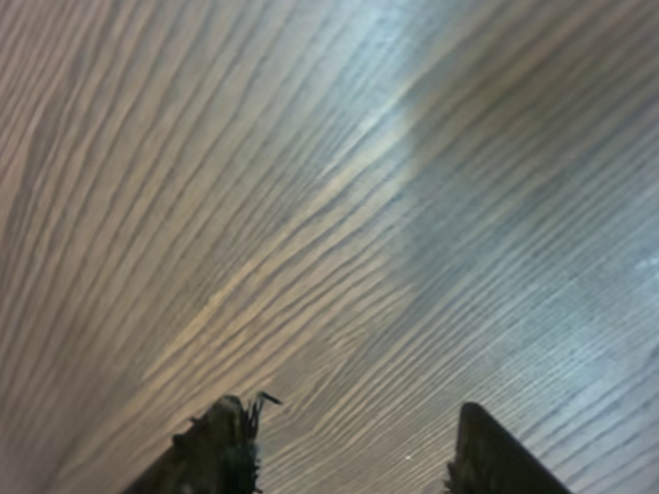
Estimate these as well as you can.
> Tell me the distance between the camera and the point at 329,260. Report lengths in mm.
254 millimeters
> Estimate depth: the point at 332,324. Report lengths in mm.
270 millimeters
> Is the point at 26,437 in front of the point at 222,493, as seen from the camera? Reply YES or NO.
NO
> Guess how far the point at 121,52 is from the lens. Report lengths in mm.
236 millimeters
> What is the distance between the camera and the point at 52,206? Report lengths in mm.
281 millimeters
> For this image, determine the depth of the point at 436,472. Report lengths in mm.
295 millimeters
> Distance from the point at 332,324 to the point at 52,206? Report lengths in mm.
160 millimeters
